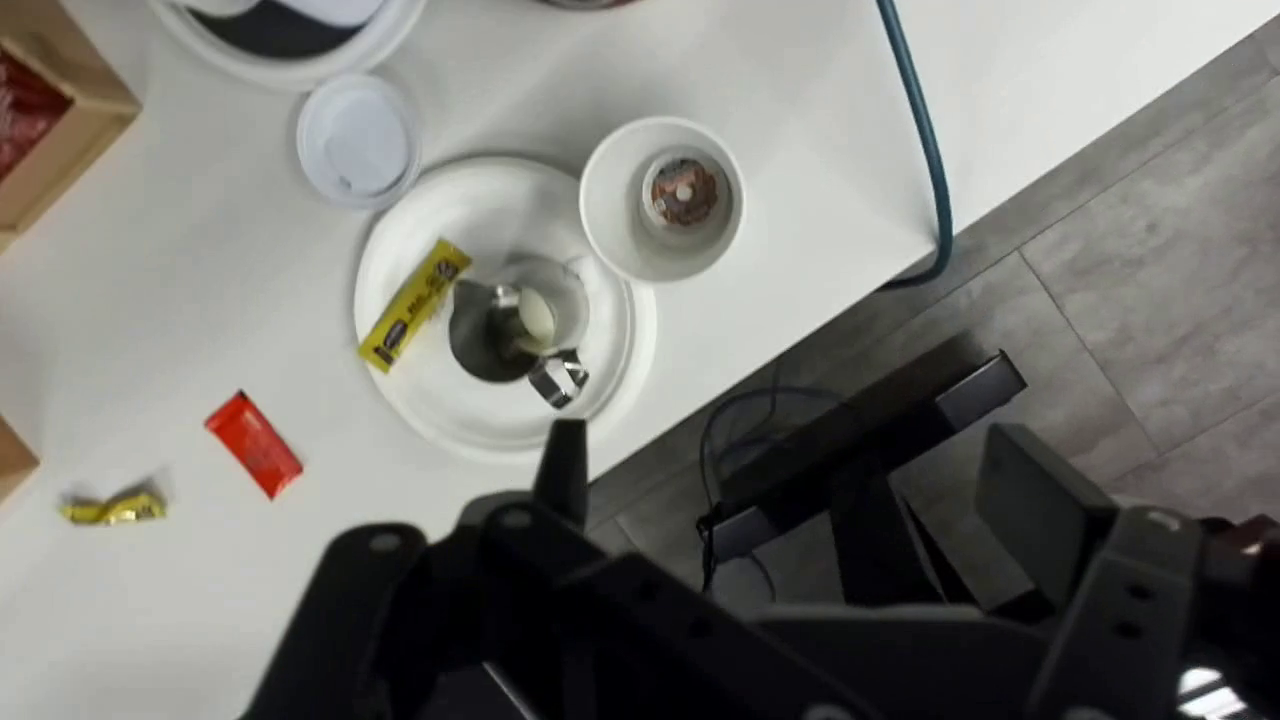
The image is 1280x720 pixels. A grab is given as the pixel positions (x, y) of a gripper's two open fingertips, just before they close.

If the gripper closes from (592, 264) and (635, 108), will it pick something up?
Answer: Yes

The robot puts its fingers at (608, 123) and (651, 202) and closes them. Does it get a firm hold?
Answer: Yes

